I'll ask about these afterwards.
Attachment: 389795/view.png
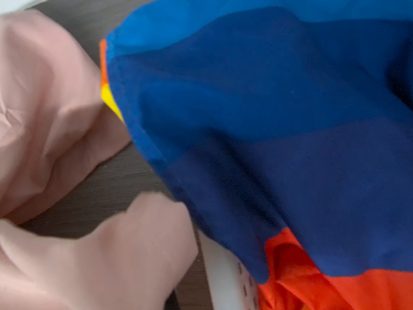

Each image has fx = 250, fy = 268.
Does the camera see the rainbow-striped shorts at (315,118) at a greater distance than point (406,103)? nope
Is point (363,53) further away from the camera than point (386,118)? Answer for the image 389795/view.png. yep
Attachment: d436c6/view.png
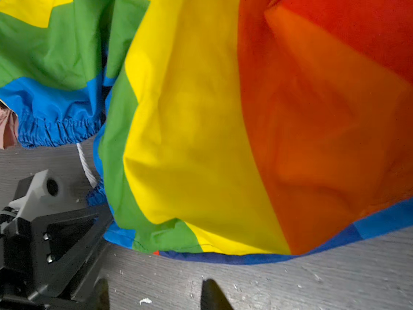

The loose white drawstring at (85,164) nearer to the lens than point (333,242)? nope
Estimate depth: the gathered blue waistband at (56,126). 8 inches
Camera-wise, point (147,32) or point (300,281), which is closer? point (147,32)
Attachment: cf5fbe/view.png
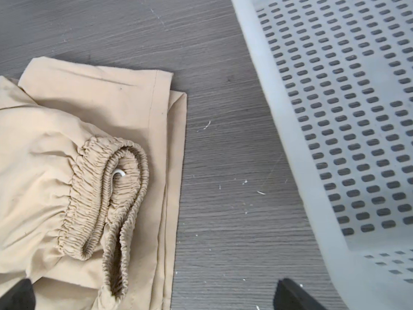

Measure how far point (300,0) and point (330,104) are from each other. 5 inches
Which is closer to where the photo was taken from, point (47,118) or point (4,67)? point (47,118)
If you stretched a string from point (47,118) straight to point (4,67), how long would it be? 8 inches
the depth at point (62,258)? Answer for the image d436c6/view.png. 7 inches
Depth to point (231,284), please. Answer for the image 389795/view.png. 4 inches
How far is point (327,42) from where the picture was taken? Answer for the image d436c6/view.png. 5 inches
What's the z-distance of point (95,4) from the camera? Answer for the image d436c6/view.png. 7 inches
